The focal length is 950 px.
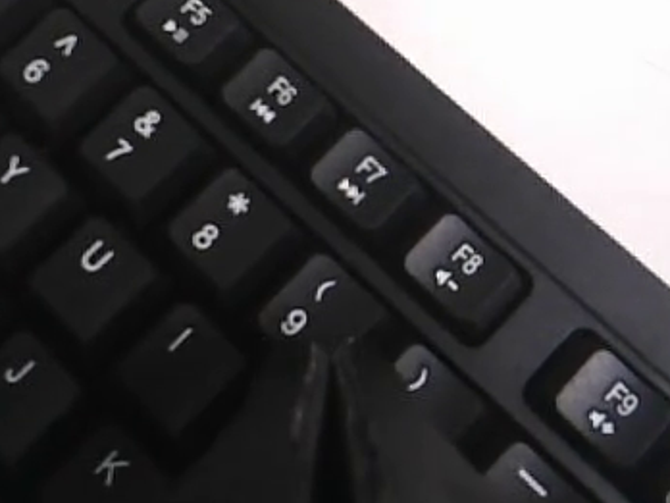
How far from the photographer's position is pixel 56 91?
0.475ft

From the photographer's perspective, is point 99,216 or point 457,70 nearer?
point 99,216

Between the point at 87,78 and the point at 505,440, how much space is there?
0.082 m

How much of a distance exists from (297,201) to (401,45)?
1.68 inches

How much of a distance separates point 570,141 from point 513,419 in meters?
0.054

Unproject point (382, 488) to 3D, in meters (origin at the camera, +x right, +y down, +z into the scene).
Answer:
(0.004, 0.020, 0.082)

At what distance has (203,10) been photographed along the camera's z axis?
0.482 ft

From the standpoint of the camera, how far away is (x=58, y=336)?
13.9 centimetres

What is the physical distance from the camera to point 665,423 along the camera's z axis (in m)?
0.136

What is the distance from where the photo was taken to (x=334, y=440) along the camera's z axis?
103mm

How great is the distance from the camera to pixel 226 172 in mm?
142

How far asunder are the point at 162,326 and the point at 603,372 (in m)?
0.063

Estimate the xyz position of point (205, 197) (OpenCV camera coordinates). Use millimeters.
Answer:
(-20, -8, 142)

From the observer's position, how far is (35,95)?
145mm

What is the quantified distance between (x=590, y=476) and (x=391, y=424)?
5.2 cm

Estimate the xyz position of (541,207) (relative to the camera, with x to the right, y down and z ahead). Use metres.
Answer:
(0.031, -0.007, 0.143)

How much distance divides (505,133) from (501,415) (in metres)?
0.052

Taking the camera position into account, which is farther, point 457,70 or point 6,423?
point 457,70

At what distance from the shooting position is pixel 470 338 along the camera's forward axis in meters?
0.138

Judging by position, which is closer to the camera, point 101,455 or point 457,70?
point 101,455

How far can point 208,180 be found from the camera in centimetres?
14.2
